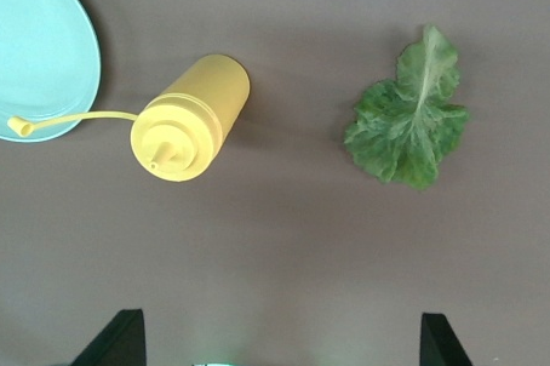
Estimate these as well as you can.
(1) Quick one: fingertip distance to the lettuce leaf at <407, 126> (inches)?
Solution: Approximately 13.5 inches.
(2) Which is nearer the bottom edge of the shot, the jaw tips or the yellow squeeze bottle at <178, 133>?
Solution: The jaw tips.
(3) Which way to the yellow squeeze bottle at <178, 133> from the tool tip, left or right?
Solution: Left.
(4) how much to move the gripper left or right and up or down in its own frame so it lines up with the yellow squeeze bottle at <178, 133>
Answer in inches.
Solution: Left: 3.3 inches and up: 2.1 inches.
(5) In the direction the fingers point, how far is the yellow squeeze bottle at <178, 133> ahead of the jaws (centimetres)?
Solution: Approximately 17.2 centimetres.
